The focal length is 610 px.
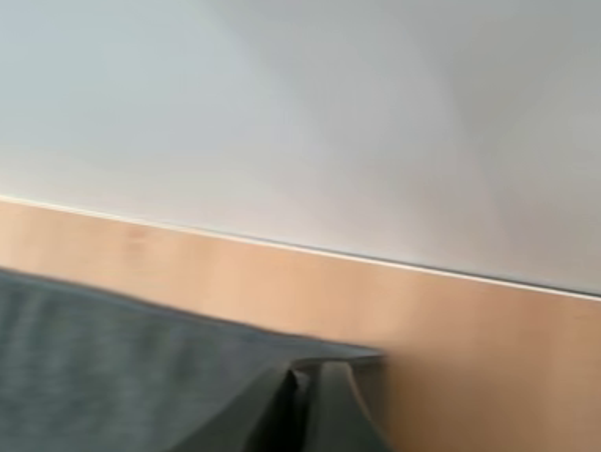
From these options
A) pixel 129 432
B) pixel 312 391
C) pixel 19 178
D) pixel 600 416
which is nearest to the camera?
pixel 312 391

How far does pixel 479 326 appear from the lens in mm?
259

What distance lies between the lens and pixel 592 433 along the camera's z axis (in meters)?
0.229

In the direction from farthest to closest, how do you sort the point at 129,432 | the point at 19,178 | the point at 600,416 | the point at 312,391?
1. the point at 19,178
2. the point at 129,432
3. the point at 600,416
4. the point at 312,391

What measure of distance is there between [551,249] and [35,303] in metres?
0.275

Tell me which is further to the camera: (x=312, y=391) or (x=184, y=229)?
(x=184, y=229)

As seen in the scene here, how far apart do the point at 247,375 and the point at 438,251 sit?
10.8 centimetres

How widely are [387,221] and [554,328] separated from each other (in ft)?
0.274

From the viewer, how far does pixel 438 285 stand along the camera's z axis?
27.1cm

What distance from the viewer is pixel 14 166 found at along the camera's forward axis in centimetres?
36.1

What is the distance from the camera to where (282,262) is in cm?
30.6

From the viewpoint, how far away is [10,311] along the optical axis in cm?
36.0

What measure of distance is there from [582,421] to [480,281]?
0.070m

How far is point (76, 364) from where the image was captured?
1.100ft

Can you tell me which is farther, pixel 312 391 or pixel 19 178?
pixel 19 178

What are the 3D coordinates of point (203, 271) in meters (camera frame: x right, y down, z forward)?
(-0.049, 0.023, 0.323)

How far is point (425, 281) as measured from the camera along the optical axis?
0.898ft

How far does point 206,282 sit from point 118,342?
0.057m

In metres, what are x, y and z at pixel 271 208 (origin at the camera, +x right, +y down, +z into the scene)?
(-0.013, -0.008, 0.293)

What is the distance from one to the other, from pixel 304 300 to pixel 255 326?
0.091ft

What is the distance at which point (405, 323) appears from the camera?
0.273m

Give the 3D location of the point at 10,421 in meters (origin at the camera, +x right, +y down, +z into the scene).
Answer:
(-0.150, 0.102, 0.339)
